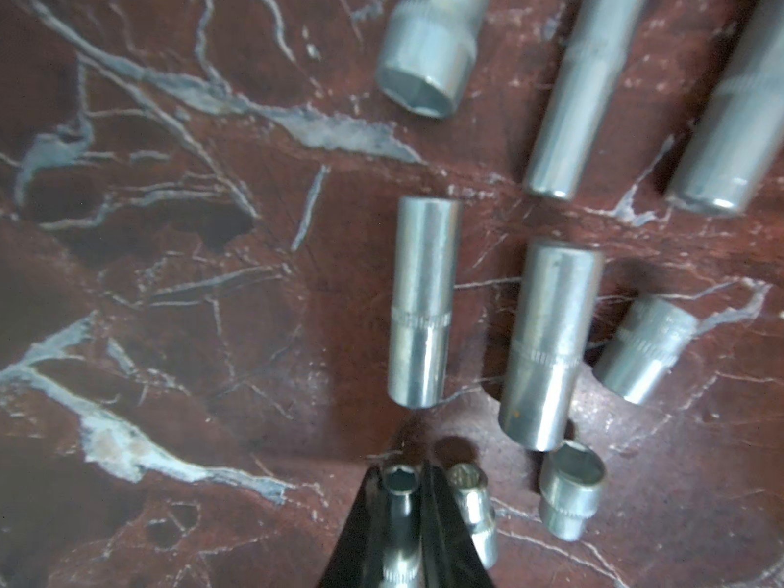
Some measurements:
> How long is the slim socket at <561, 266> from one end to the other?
Around 4.9cm long.
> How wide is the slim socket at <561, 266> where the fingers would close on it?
Something like 1.6cm.
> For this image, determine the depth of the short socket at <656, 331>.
Estimated at 7.9cm.
